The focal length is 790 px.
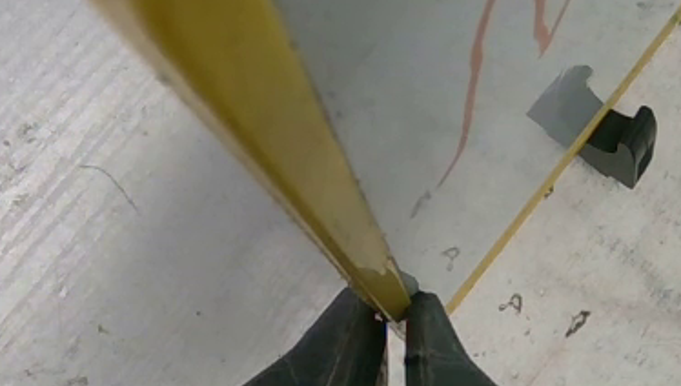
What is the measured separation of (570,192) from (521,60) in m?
0.044

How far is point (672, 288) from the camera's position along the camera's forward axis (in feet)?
0.830

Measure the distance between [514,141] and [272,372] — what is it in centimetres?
15.7

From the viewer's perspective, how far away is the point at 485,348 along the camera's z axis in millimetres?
239

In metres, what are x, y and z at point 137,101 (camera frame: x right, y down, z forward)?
(-0.053, -0.024, 0.214)

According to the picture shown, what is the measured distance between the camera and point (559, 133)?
24.3 cm

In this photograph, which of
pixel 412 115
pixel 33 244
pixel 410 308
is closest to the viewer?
pixel 410 308

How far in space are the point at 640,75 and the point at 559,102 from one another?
30mm

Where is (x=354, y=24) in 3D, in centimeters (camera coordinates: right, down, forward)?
(0.5, -4.8, 22.9)

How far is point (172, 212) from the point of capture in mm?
217

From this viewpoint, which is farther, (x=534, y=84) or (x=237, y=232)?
(x=534, y=84)

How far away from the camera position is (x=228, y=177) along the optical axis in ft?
0.720

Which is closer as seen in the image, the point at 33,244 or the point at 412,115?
the point at 33,244

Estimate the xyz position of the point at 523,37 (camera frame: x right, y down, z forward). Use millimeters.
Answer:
(57, -48, 240)

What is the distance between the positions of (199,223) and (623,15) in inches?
5.80

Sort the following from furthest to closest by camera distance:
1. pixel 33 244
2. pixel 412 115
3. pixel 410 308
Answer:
1. pixel 412 115
2. pixel 33 244
3. pixel 410 308

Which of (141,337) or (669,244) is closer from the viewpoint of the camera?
(141,337)

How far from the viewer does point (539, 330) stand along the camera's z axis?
0.795 feet

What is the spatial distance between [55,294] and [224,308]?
0.043 meters

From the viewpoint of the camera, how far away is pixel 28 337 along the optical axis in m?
0.210

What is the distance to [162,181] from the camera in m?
0.216

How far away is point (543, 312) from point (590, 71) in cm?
7.8

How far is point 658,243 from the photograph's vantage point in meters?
0.251
